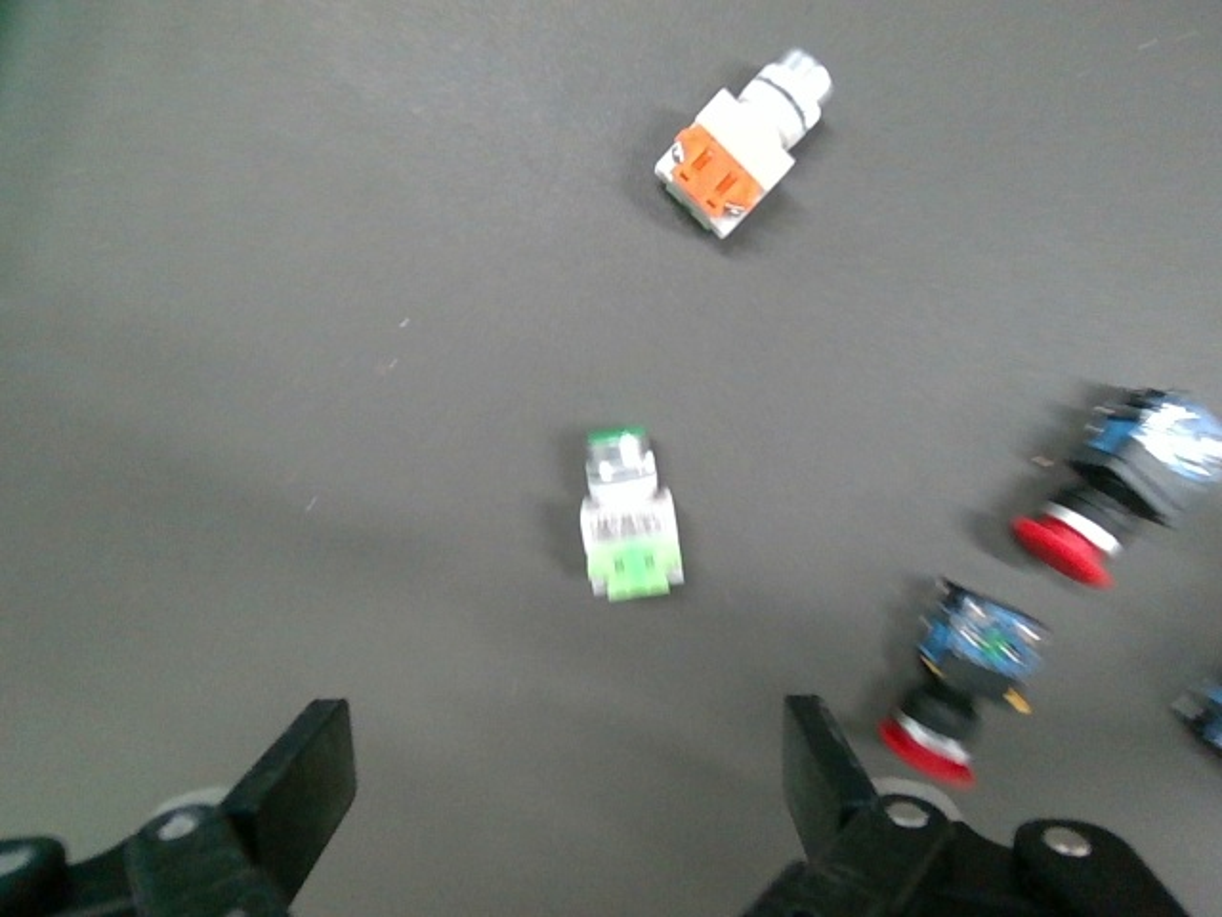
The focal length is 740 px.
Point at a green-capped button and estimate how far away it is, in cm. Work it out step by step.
Location: (627, 522)
Edges: (615, 431), (638, 597)
Size in the image = √((638 − 615)² + (597 − 431)²) = 168 px
Real size ≈ 6.5 cm
Distance from the camera = focal length × real size ÷ size in the image = 740 × 6.5 ÷ 168 = 28.6 cm
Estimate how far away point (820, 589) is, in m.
0.317
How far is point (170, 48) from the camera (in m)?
0.281
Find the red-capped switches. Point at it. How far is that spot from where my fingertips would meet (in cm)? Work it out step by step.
Where the fingertips would meet: at (570, 746), depth ≈ 16.4 cm
Red-capped switches: at (965, 671), depth ≈ 29.2 cm
Ahead = object depth − fingertip depth = 29.2 − 16.4 = 12.8 cm
Right of the fingertips ≈ 14.8 cm
Down from the fingertips ≈ 1.9 cm
Distance = √(ahead² + right² + down²) = √(12.8² + 14.8² + 1.9²) = 19.7 cm
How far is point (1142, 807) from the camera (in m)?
0.334
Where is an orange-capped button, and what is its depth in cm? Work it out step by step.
Location: (747, 142)
Edges: (711, 99), (789, 170)
Size in the image = √((789 − 711)² + (170 − 99)²) = 105 px
Real size ≈ 3.7 cm
Distance from the camera = focal length × real size ÷ size in the image = 740 × 3.7 ÷ 105 = 26.1 cm
